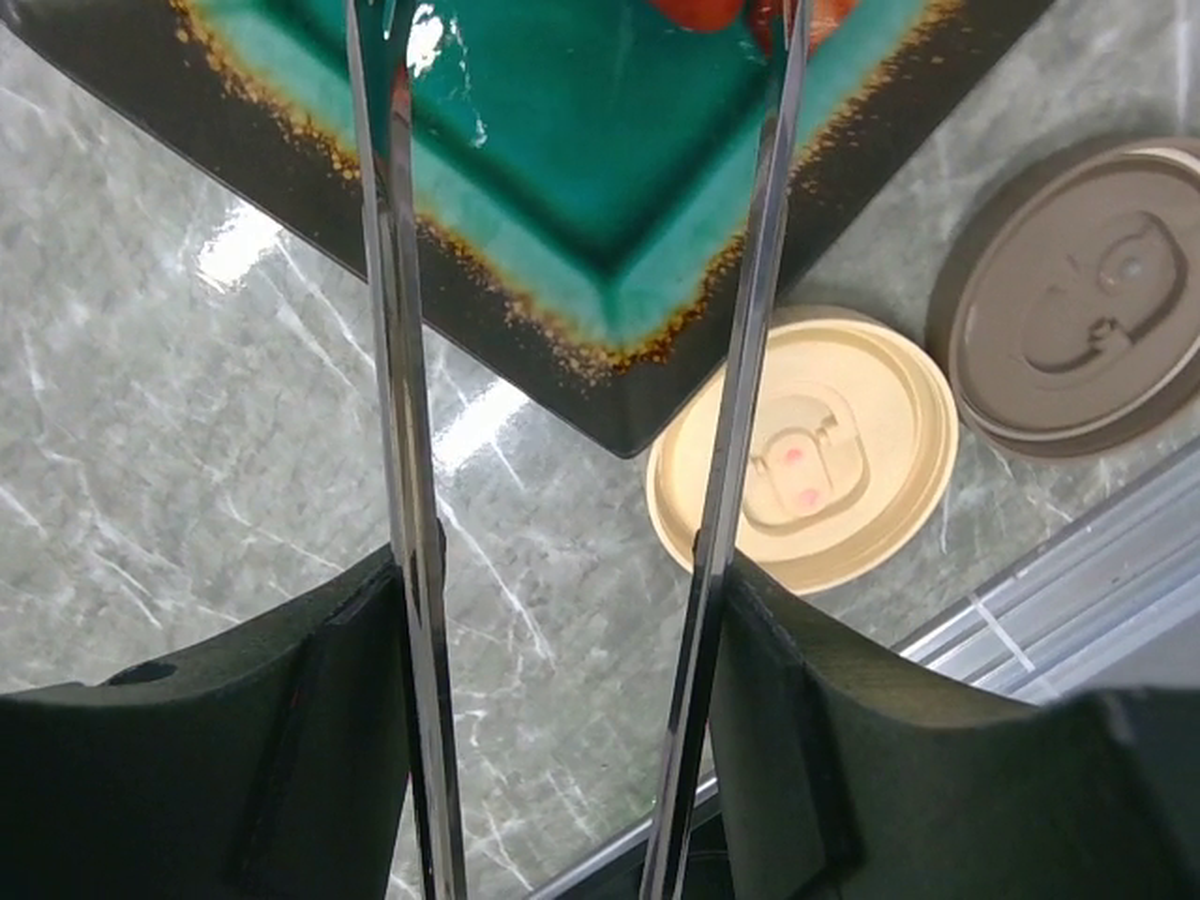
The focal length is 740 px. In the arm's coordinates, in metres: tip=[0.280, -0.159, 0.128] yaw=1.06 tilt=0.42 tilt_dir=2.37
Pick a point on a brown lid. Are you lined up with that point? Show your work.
Brown lid: pixel (1069, 285)
Where the gripper would land: (548, 372)
Offset right in the picture ≈ 0.187 m
Offset up in the picture ≈ 0.021 m
Picture right, in the arm's axes = (cos(yaw), sin(yaw)) = (cos(1.06), sin(1.06)) = (0.489, 0.872)
Picture up, in the arm's axes = (-sin(yaw), cos(yaw)) = (-0.872, 0.489)
Move = offset right × picture right + offset up × picture up = 0.187 × (0.489, 0.872) + 0.021 × (-0.872, 0.489) = (0.073, 0.173) m
Target = tip + move = (0.280, -0.159) + (0.073, 0.173) = (0.353, 0.014) m
Length of the move = √(0.073² + 0.173²) = 0.188 m
Lined up (within 0.02 m)? 0.188 ≥ 0.02, so no
